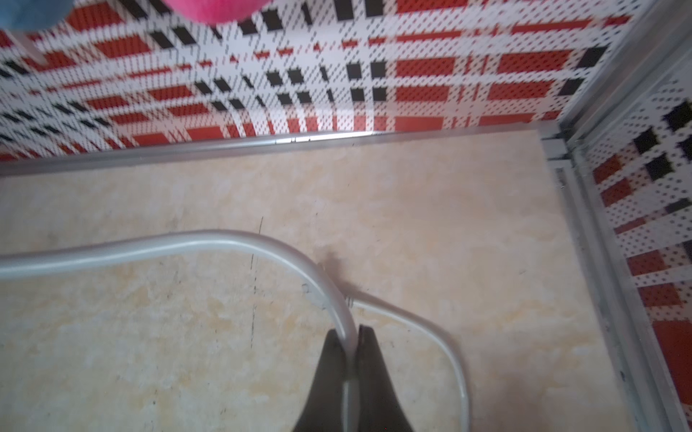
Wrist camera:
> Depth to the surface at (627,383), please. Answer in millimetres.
221
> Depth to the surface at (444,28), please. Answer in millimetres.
255
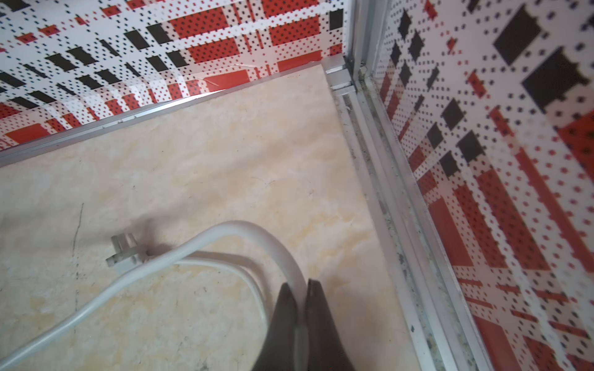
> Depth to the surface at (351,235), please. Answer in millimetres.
217
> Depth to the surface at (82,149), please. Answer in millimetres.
313
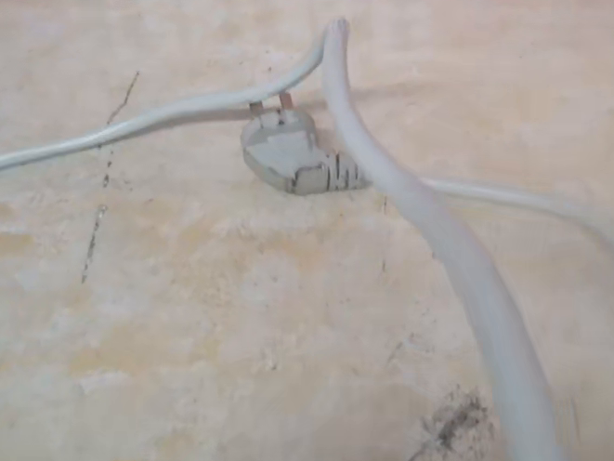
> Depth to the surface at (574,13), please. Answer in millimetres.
386
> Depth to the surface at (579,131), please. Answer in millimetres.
305
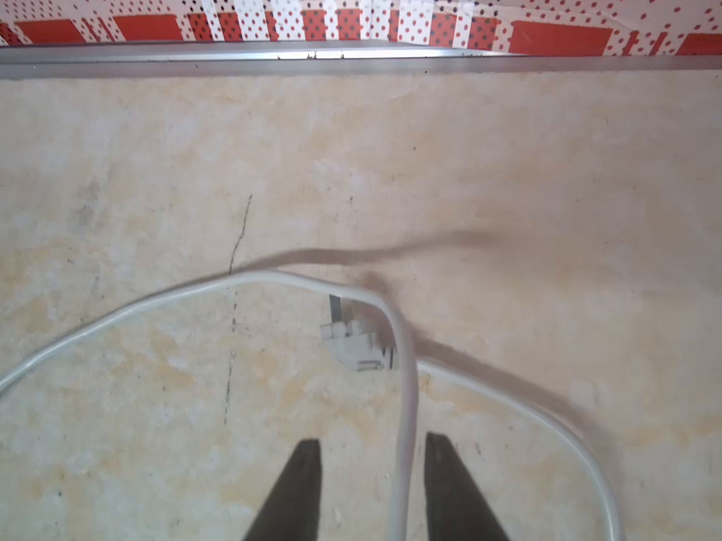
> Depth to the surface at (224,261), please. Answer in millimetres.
262
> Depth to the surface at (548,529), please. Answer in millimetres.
192
